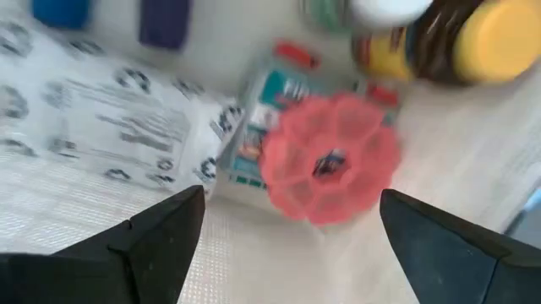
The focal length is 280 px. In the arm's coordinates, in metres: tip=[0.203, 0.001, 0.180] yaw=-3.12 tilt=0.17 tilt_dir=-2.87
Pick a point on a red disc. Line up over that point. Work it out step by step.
Red disc: at (330, 160)
Going straight down, the gripper lands at: (258, 130)
Offset right in the image ≈ 0.061 m
Offset up in the image ≈ -0.027 m
Image right, in the arm's axes = (cos(yaw), sin(yaw)) = (cos(-3.12), sin(-3.12)) = (-1.000, -0.022)
Image up, in the arm's axes = (-sin(yaw), cos(yaw)) = (0.022, -1.000)
Move = offset right × image right + offset up × image up = 0.061 × (-1.000, -0.022) + (-0.027) × (0.022, -1.000) = (-0.062, 0.026) m
Goal = tip + move = (0.203, 0.001) + (-0.062, 0.026) = (0.141, 0.027) m
Distance to move = √((-0.062)² + 0.026²) = 0.067 m
Lined up before moving (within 0.02 m)? 0.067 ≥ 0.02, so no
